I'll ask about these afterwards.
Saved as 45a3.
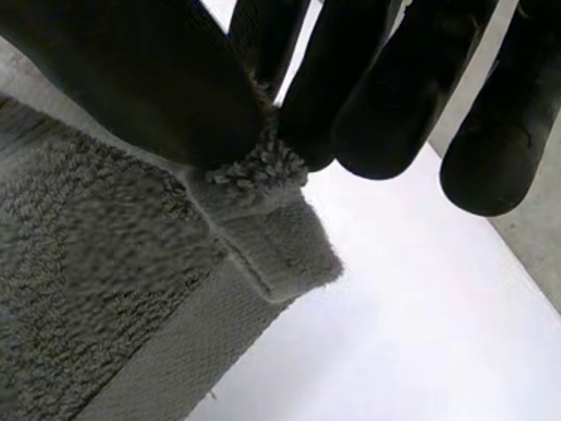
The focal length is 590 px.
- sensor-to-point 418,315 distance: 47.6 cm
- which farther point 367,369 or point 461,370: point 461,370
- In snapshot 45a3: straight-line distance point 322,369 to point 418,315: 12.9 cm
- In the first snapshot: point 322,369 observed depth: 38.0 cm
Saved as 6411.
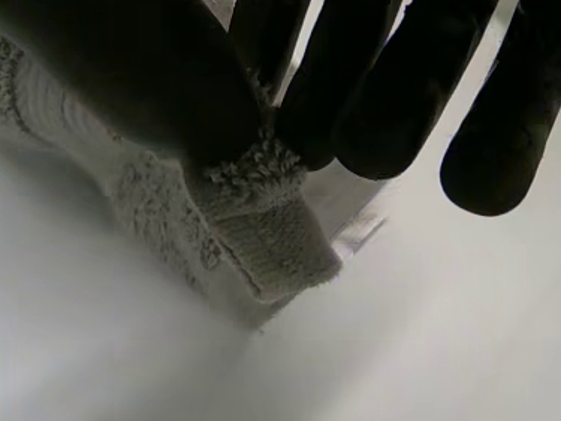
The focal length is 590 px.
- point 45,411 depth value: 24.4 cm
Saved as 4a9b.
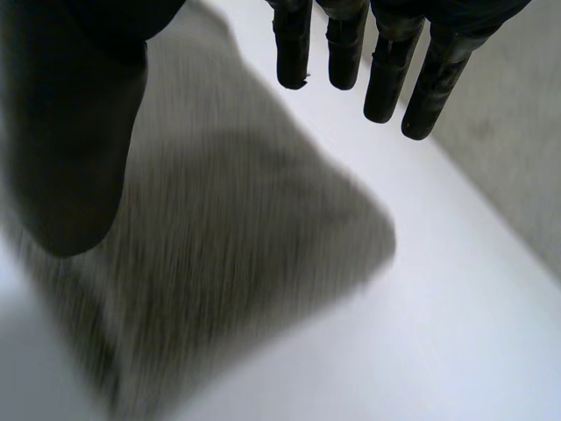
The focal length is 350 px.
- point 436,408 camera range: 21.6 cm
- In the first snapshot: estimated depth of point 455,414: 43.3 cm
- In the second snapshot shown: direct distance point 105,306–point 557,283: 35.3 cm
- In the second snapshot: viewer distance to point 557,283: 45.9 cm
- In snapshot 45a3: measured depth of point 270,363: 36.0 cm
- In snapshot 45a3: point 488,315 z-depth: 54.5 cm
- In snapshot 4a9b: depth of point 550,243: 56.3 cm
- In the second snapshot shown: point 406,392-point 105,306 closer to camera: point 105,306
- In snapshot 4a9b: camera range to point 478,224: 48.4 cm
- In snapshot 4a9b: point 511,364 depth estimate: 29.5 cm
